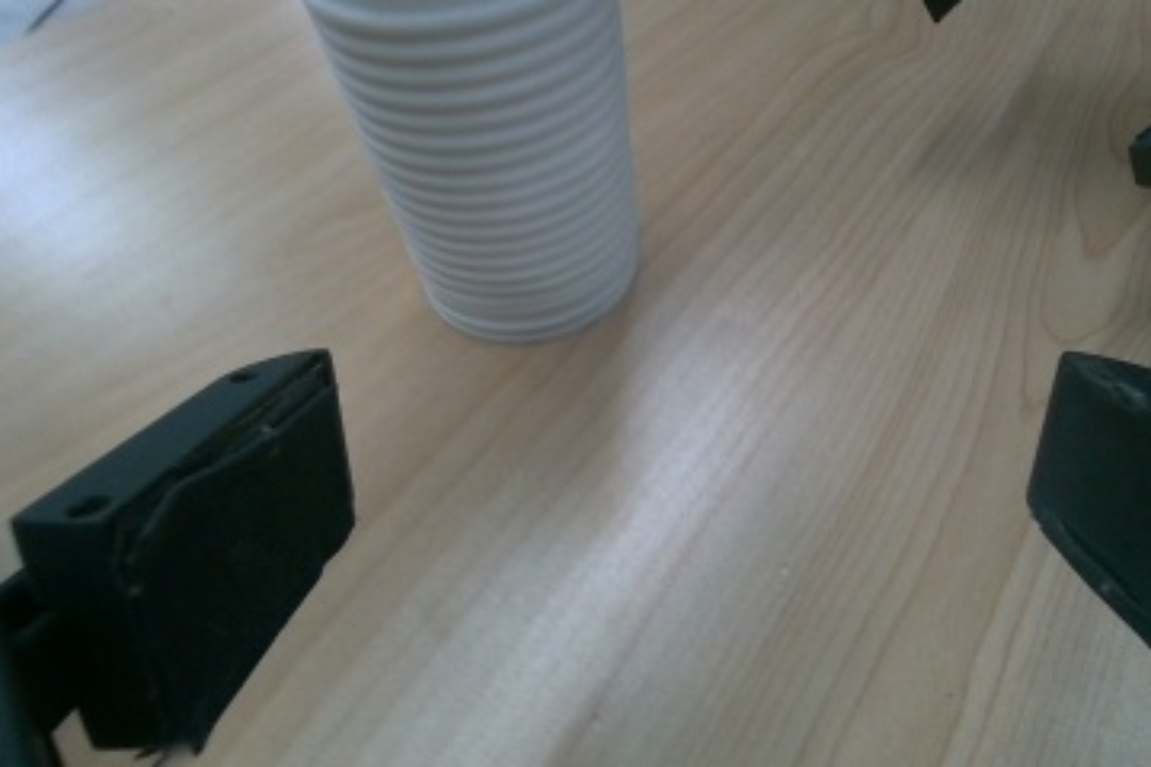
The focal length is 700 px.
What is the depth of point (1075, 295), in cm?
21.5
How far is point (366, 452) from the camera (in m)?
0.193
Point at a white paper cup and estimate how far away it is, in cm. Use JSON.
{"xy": [484, 81], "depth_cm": 14.8}
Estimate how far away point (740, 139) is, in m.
0.272
